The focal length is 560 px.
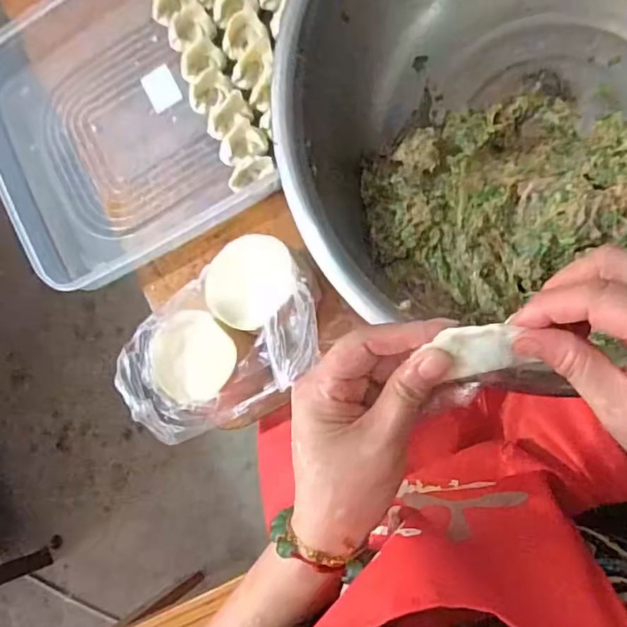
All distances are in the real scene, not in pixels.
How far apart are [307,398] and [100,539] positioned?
1.069m

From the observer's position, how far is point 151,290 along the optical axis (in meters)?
0.564

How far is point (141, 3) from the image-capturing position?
23.37 inches

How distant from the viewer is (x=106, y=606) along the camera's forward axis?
112.4cm

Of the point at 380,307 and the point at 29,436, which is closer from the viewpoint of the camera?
the point at 380,307

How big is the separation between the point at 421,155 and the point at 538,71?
15.0 centimetres

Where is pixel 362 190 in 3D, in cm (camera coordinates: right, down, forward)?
(4.3, -9.6, 46.8)

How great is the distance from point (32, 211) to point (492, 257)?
17.56 inches

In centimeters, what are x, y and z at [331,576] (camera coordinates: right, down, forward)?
(1.0, 13.9, 27.7)

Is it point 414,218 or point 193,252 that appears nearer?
point 414,218

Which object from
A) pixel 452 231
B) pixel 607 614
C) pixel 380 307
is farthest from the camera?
pixel 452 231

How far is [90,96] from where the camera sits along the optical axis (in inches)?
23.73

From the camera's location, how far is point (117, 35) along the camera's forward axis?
59.7 centimetres

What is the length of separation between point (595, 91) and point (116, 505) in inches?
43.63

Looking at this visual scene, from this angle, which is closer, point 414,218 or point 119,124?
point 414,218

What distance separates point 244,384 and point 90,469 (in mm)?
853

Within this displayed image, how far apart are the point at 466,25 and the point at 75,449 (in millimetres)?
1058

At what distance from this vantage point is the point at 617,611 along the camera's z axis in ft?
0.735

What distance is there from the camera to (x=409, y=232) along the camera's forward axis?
0.416 meters

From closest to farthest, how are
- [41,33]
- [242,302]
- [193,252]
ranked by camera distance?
1. [242,302]
2. [193,252]
3. [41,33]

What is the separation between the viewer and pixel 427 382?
267 mm

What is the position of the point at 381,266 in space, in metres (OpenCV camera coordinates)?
(0.054, -0.033, 0.428)

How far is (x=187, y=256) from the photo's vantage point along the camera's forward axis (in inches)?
22.06
